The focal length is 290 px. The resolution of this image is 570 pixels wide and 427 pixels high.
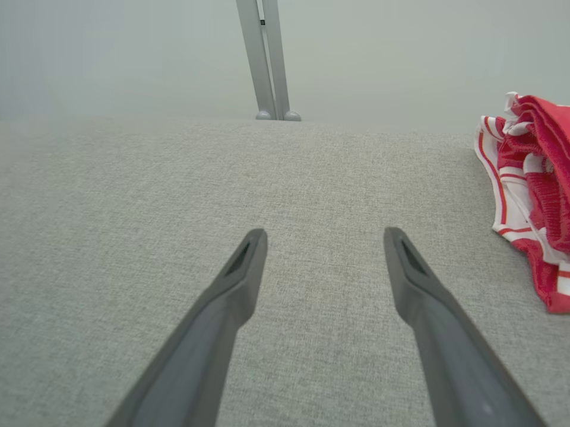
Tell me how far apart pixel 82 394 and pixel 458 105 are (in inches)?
27.69

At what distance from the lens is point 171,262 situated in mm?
217

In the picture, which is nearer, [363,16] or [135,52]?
[363,16]

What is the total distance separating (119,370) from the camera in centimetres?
17.0

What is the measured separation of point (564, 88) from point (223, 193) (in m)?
0.666

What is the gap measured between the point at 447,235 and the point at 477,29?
0.494 metres

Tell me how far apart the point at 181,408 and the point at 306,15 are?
0.646 meters

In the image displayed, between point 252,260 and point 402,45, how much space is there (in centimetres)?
60.1

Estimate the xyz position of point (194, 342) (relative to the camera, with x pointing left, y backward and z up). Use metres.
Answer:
(0.020, -0.068, -0.029)

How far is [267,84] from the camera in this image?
0.668m

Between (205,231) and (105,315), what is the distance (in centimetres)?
8.3

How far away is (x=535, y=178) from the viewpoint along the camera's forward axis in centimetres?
19.8

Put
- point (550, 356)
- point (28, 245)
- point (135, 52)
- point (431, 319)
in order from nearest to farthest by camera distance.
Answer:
point (431, 319) < point (550, 356) < point (28, 245) < point (135, 52)

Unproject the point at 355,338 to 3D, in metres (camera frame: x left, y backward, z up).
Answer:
(-0.040, -0.162, -0.070)

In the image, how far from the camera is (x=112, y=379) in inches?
6.57

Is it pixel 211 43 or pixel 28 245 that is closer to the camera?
pixel 28 245

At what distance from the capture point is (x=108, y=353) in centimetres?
17.7

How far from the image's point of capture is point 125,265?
0.221 metres

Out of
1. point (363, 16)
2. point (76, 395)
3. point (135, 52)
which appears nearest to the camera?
point (76, 395)

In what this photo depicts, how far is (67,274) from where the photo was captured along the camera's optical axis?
22.2 cm

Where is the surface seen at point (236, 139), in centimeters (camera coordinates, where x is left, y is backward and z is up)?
(5.6, -35.0, 8.6)

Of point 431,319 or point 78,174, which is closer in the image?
point 431,319

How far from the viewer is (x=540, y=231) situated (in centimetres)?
17.9
